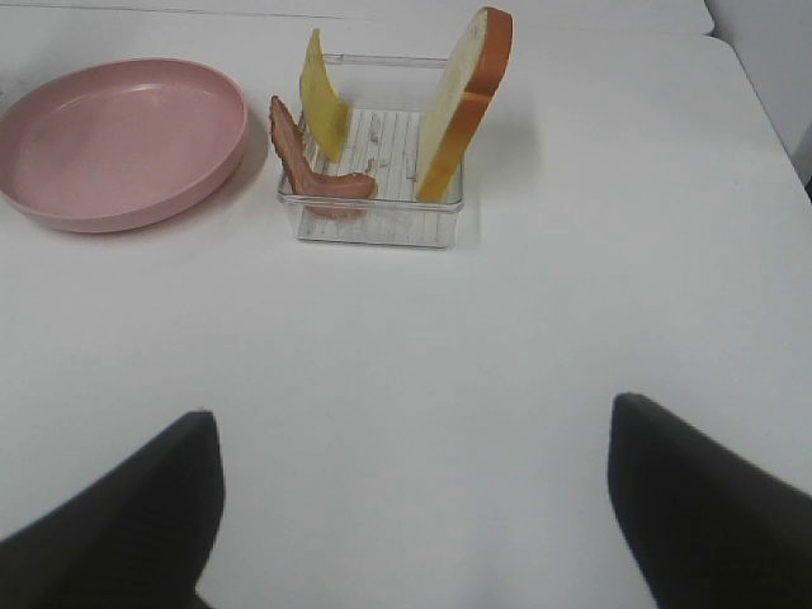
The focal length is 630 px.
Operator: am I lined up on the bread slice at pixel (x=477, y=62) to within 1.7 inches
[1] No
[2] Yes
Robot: 1
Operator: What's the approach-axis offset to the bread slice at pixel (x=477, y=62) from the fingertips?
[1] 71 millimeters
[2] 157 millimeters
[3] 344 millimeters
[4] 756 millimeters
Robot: 3
